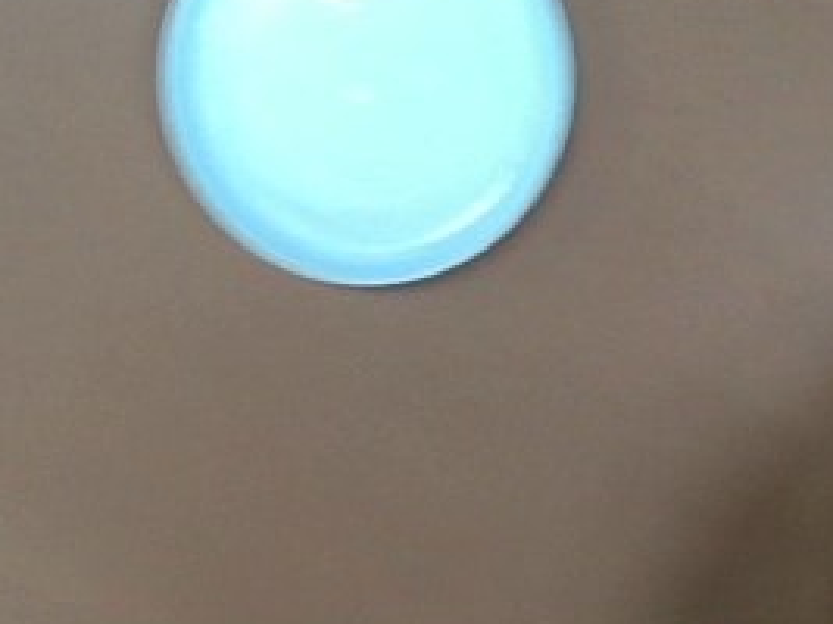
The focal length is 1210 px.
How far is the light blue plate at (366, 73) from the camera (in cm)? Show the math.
Physical size: about 19.1 cm
Opposite edges: (160, 79), (572, 79)
Apparent size = 572 - 160 = 412 px
Distance from the camera = focal length * physical size / apparent size = 1210 * 19.1 / 412 = 56.1 cm
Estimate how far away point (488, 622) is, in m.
0.640
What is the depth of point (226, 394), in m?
0.608
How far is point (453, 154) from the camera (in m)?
0.580
